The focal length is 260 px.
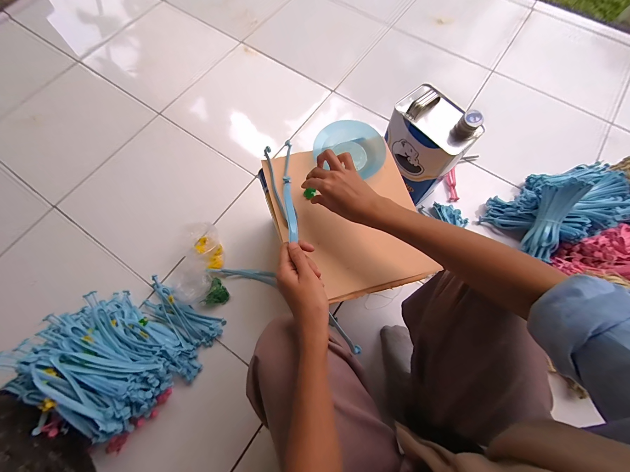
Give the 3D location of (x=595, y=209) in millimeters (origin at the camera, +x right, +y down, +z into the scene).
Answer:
(647, -62, 609)

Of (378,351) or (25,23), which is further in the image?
(25,23)

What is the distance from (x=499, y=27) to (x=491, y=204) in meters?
0.844

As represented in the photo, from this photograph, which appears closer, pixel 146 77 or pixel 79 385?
pixel 79 385

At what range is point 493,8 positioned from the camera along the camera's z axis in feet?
3.295

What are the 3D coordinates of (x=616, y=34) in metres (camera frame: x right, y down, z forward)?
(0.996, -0.666, 0.872)

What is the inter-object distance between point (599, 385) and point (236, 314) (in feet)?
1.981

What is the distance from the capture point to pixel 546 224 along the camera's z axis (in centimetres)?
59.6

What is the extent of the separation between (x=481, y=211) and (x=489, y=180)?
0.364 feet

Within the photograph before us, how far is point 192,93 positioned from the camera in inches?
34.24

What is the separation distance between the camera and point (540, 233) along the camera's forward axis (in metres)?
0.602

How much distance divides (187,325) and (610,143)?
4.270 ft

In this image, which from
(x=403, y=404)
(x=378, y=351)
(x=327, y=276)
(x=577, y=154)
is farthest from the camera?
(x=577, y=154)

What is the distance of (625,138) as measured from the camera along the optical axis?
785 mm

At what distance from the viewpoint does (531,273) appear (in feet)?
0.893

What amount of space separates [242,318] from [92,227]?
46.8 cm

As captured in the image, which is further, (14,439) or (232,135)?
(232,135)

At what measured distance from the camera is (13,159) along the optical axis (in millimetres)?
743

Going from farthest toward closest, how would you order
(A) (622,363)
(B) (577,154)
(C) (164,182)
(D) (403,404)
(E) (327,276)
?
(B) (577,154), (C) (164,182), (D) (403,404), (E) (327,276), (A) (622,363)

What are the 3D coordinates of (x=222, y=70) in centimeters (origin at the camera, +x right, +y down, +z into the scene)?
(-30.8, -55.5, 88.4)

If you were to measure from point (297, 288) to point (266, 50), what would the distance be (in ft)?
3.507

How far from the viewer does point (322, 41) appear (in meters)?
0.987

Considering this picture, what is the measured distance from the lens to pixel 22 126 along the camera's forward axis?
0.771 metres
